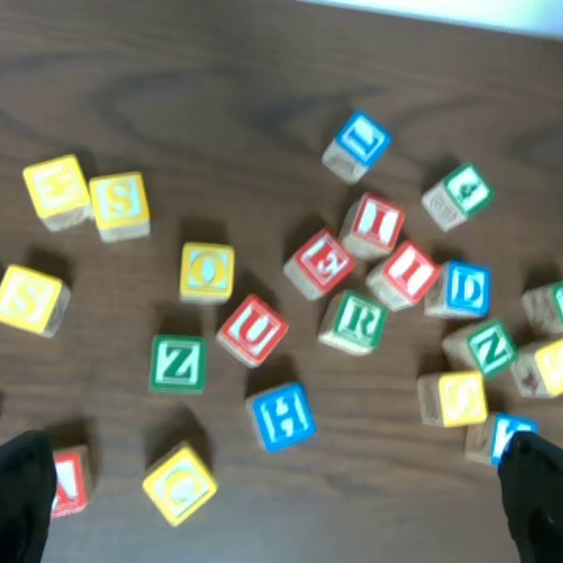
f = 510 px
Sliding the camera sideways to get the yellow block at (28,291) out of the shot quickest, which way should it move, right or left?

right

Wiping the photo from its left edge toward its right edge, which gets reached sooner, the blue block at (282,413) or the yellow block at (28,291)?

the yellow block

